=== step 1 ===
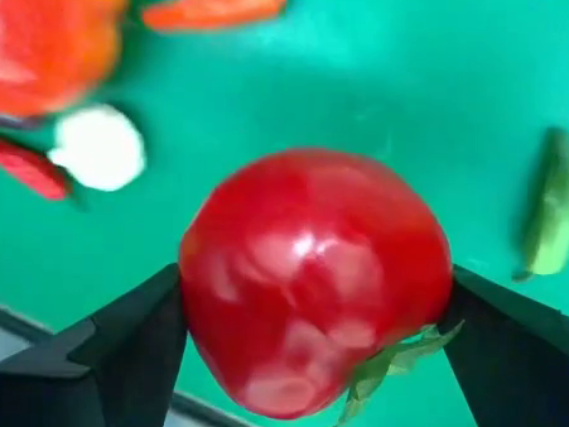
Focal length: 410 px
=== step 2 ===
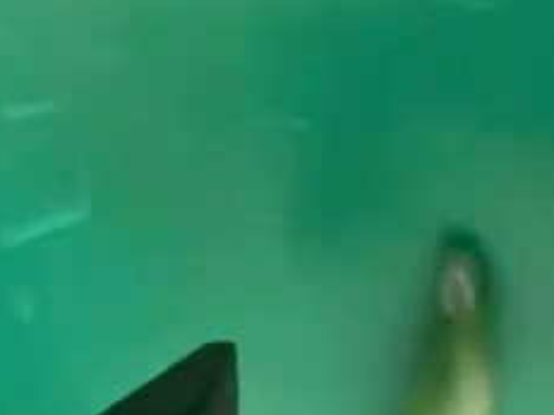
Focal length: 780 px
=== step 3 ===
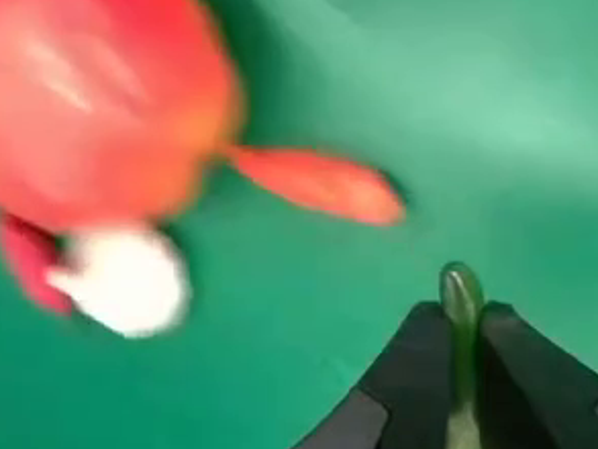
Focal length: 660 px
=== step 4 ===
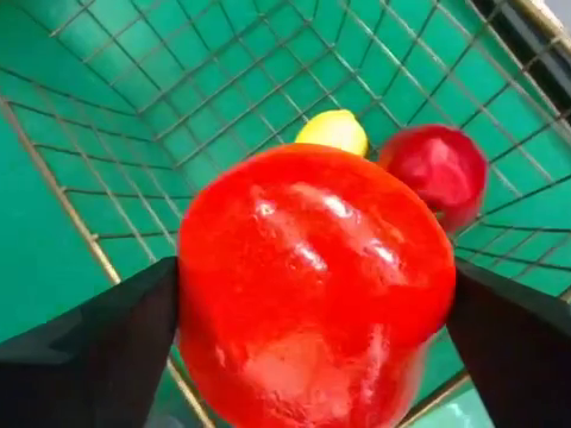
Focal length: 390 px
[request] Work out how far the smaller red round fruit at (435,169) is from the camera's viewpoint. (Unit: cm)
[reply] Somewhere near 22cm.
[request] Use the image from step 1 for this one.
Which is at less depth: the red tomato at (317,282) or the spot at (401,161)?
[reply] The red tomato at (317,282) is the nearer one.
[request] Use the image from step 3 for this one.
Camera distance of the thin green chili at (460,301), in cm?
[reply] I'd estimate 10cm.
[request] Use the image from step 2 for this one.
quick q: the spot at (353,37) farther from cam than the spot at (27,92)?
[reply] No
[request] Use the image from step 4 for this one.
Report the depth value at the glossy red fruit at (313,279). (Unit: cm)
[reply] Looks like 9cm.
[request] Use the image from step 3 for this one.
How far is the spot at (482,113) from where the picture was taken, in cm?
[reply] 19cm from the camera.
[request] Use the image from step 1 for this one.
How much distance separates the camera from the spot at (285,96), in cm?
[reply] The spot at (285,96) sits about 17cm away.
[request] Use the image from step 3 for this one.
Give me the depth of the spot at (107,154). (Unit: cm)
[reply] The camera is 18cm from the spot at (107,154).
